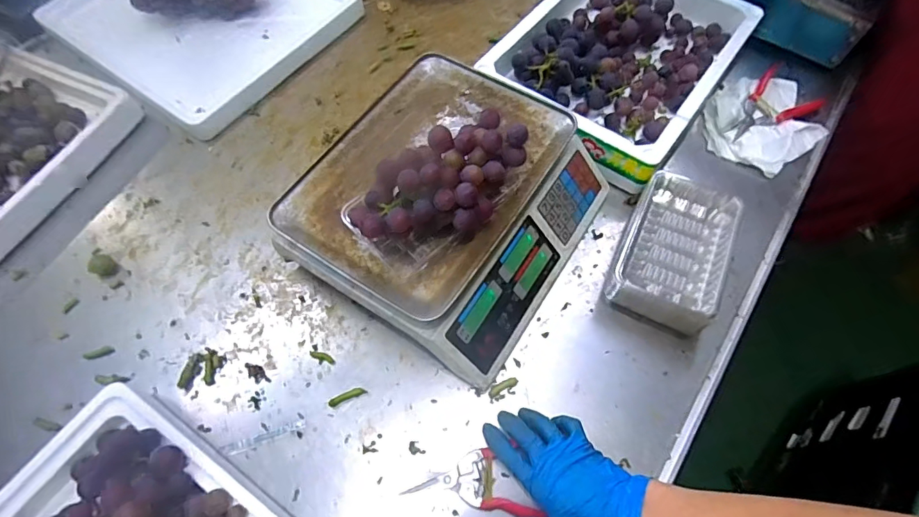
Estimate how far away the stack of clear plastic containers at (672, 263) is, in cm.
58.0
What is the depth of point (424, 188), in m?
0.450
